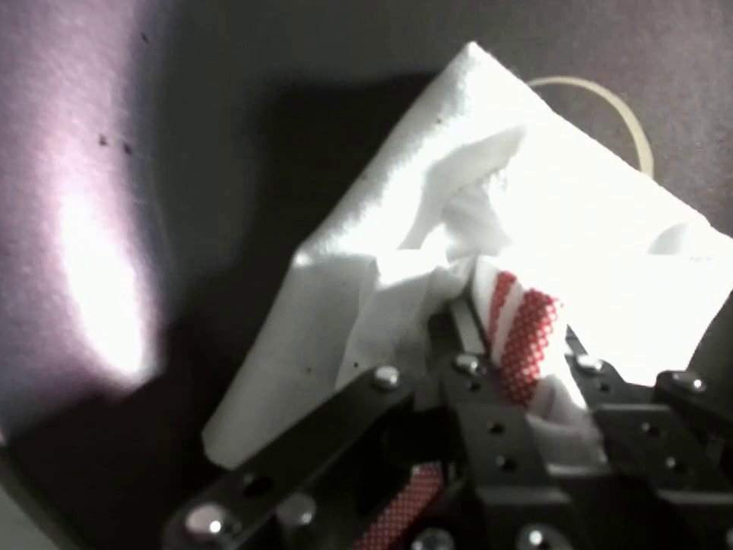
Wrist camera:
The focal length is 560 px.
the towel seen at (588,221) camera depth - 0.158 m
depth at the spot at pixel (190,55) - 0.173 m
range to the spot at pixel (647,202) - 0.159 m
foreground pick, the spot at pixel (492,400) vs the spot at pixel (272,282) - the spot at pixel (492,400)
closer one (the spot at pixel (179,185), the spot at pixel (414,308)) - the spot at pixel (414,308)
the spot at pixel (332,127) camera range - 0.177 m
